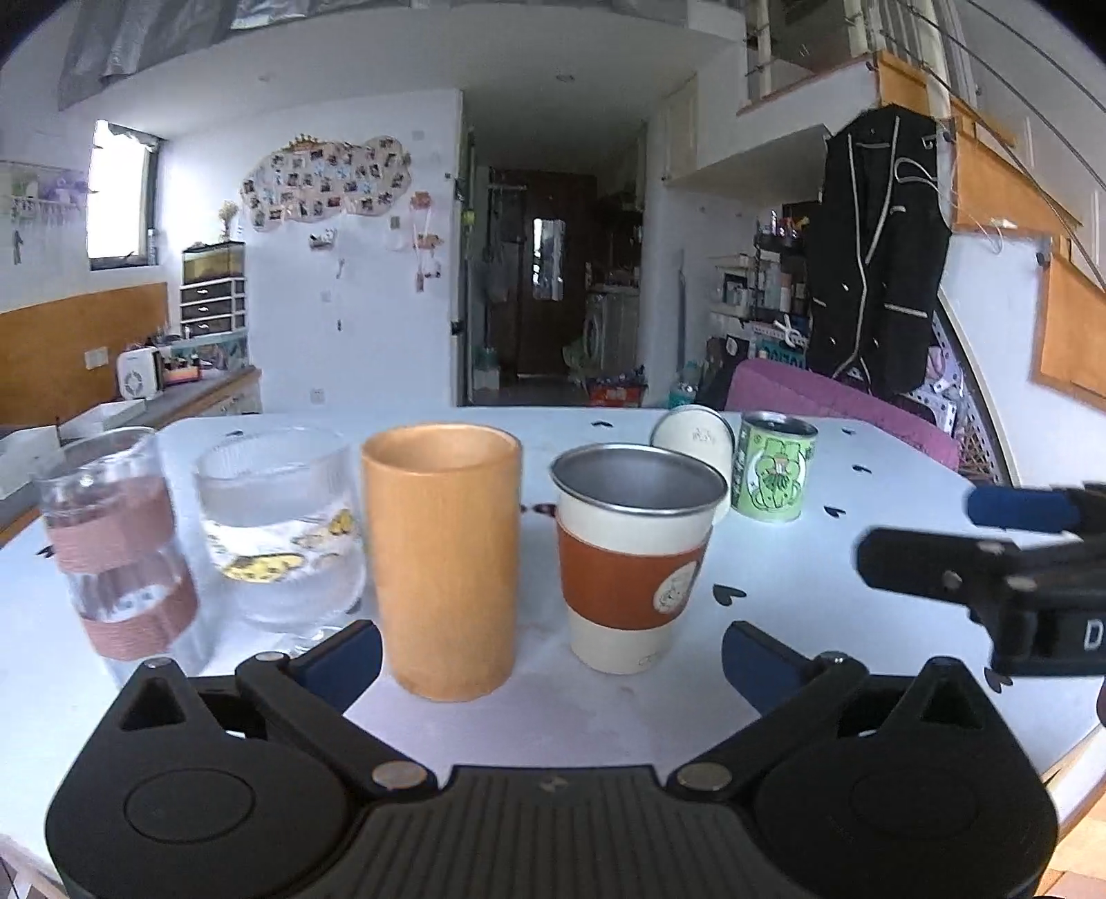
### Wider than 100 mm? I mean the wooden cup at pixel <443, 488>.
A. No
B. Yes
A

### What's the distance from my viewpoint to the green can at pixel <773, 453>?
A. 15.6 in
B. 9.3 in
A

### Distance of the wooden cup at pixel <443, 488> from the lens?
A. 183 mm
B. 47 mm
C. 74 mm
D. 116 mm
A

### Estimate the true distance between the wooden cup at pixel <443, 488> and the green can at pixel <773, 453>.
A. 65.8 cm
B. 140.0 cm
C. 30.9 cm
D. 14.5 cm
C

